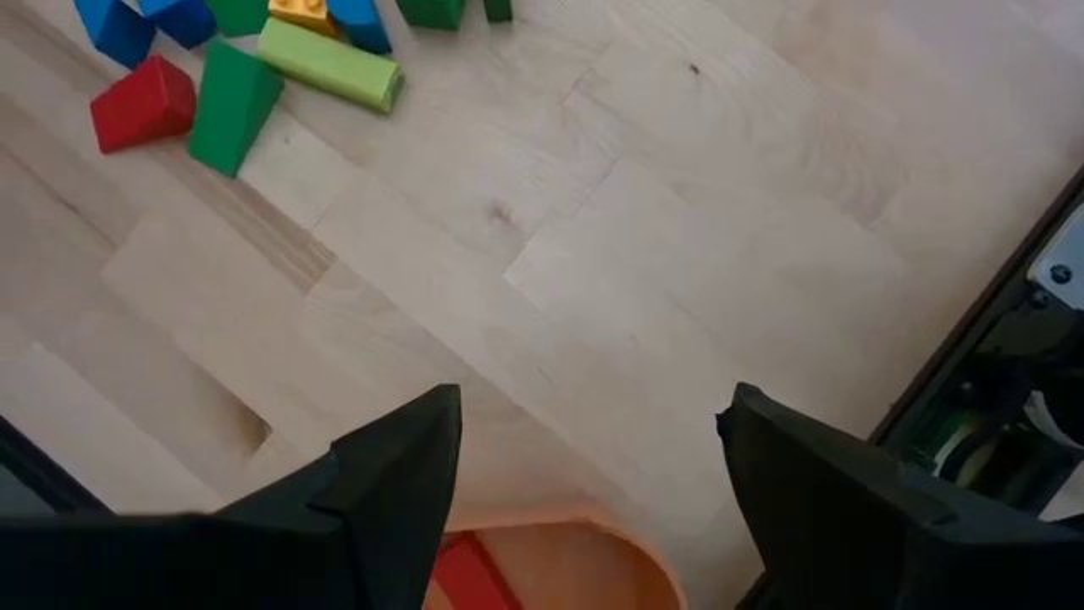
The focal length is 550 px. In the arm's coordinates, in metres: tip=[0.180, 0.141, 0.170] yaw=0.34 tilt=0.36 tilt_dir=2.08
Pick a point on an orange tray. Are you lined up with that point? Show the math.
Orange tray: pixel (568, 543)
Going straight down, the gripper lands at: (587, 343)
Gap right in the picture: about -0.009 m
Gap up in the picture: about -0.104 m
Picture right, in the arm's axes = (cos(yaw), sin(yaw)) = (cos(0.34), sin(0.34)) = (0.943, 0.333)
Picture up, in the arm's axes = (-sin(yaw), cos(yaw)) = (-0.333, 0.943)
Move = gap right * picture right + gap up * picture up = -0.009 * (0.943, 0.333) + (-0.104) * (-0.333, 0.943) = (0.026, -0.101) m
Target = tip + move = (0.180, 0.141) + (0.026, -0.101) = (0.206, 0.040) m
Length of the move = sqrt(0.026^2 + (-0.101)^2) = 0.104 m
Lined up (within 0.02 m)? 0.104 >= 0.02, so no
